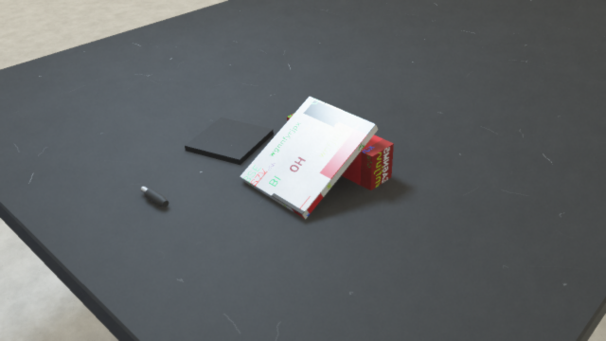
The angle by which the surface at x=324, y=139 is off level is 28 degrees.
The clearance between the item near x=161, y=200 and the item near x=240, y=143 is 0.077 m.
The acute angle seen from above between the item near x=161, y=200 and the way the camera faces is 46 degrees.
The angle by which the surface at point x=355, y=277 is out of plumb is 90 degrees.
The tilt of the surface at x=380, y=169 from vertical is 0 degrees.
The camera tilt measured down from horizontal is 33 degrees.
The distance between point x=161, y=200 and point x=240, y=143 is 0.119 m.
